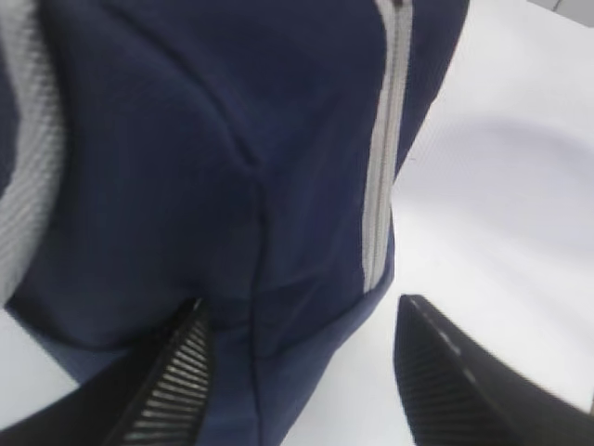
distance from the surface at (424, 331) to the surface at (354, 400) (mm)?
173 mm.

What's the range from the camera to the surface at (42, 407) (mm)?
231 mm.

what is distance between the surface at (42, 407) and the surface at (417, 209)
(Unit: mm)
260 mm.

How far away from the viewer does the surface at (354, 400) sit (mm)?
251 mm.

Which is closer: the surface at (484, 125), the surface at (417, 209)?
The surface at (417, 209).

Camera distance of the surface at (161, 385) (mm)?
79 mm.

